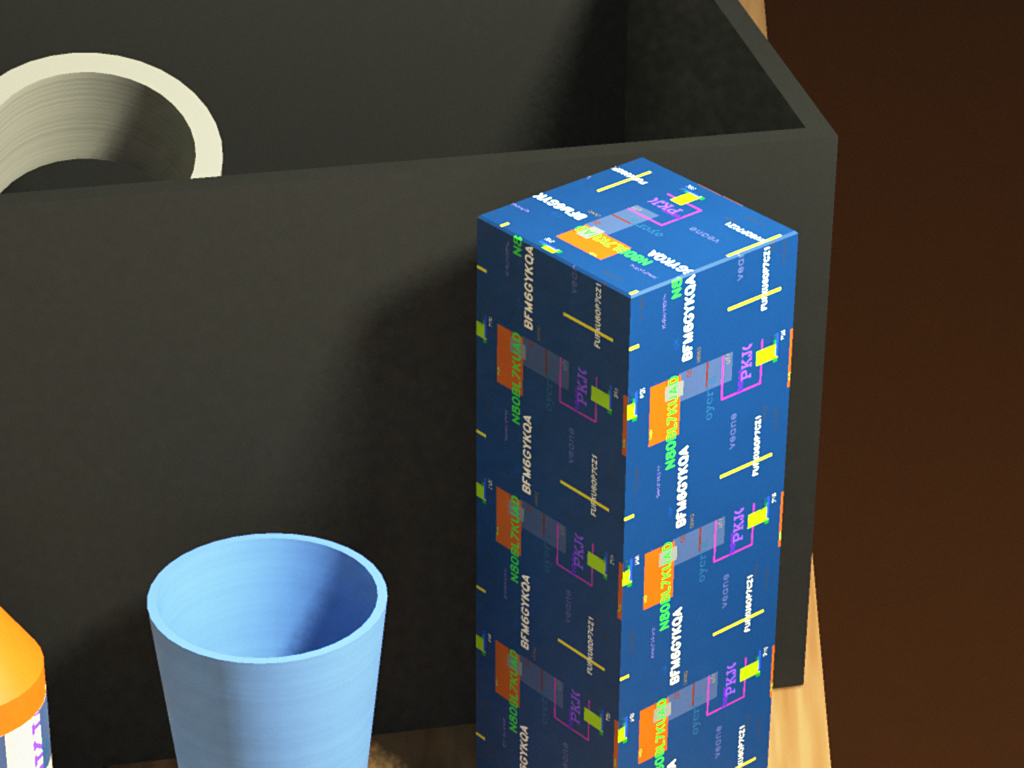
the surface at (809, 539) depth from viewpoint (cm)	110.6
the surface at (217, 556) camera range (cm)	102.4
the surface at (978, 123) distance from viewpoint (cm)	389.1
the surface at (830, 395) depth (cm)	327.2
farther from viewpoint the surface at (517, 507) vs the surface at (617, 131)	surface at (617, 131)
